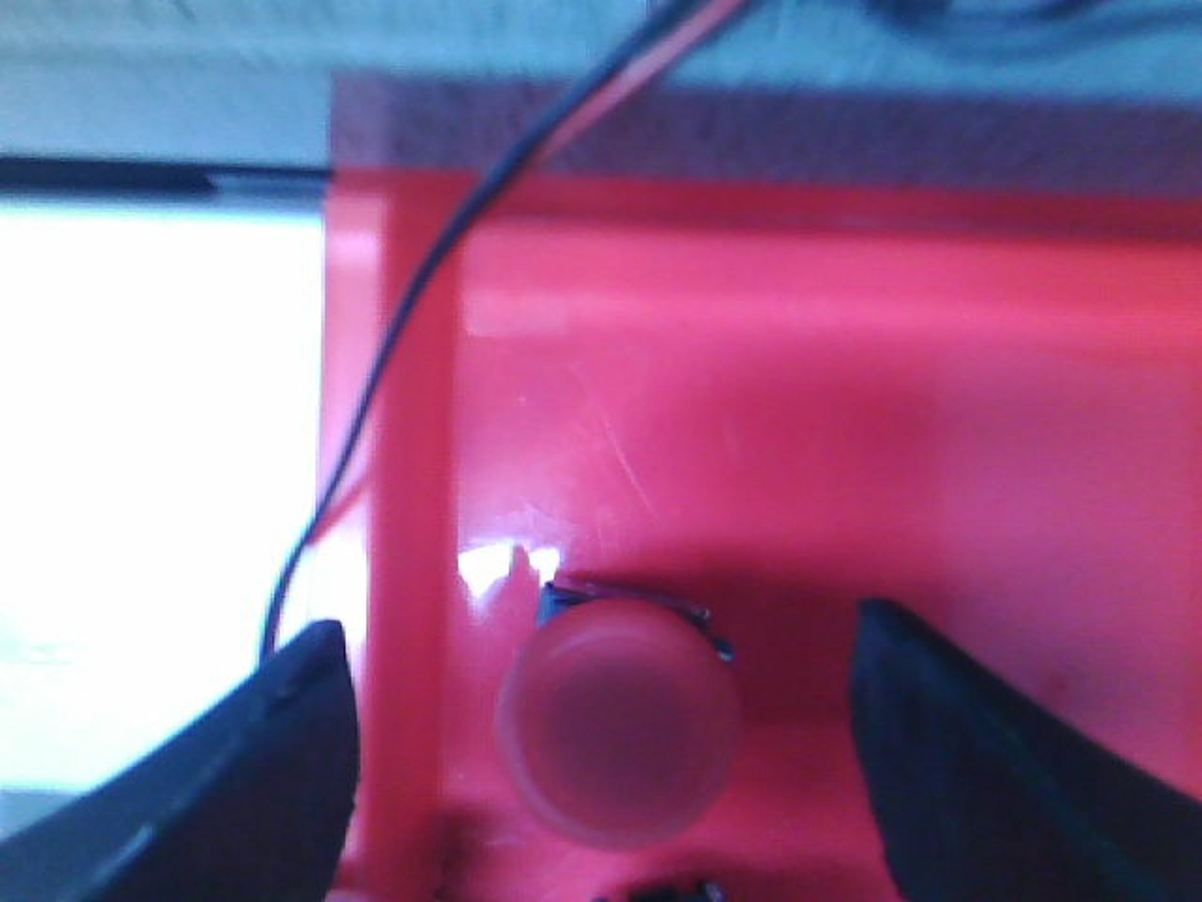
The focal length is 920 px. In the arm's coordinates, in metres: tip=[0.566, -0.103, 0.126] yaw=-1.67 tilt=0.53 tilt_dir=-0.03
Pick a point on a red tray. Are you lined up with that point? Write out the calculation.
Red tray: pixel (774, 404)
Spot straight below the gripper: (618, 666)
Offset right in the image: about 0.035 m
Offset up in the image: about 0.051 m
Image right, in the arm's axes = (cos(yaw), sin(yaw)) = (cos(-1.67), sin(-1.67)) = (-0.099, -0.995)
Image up, in the arm's axes = (-sin(yaw), cos(yaw)) = (0.995, -0.099)
Move = offset right * image right + offset up * image up = 0.035 * (-0.099, -0.995) + 0.051 * (0.995, -0.099) = (0.047, -0.040) m
New position = tip + move = (0.566, -0.103) + (0.047, -0.040) = (0.613, -0.143) m
Length of the move = sqrt(0.047^2 + (-0.040)^2) = 0.062 m
Lined up (within 0.02 m)? 0.062 >= 0.02, so no
